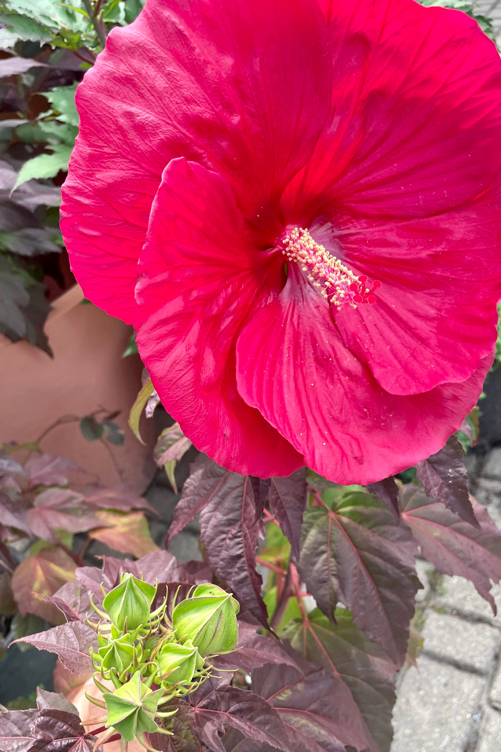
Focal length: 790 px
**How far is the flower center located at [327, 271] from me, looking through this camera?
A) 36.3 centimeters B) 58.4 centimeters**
A)

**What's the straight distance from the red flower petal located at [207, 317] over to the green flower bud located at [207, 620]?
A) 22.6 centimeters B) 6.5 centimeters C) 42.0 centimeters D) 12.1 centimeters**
D)

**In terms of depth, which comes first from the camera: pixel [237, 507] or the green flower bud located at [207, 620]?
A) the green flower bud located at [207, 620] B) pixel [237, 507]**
A)

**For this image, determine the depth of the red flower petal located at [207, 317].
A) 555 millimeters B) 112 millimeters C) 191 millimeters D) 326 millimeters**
D)

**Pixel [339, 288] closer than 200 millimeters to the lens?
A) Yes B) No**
B)

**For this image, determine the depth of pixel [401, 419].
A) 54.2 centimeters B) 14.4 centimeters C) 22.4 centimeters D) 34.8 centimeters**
D)

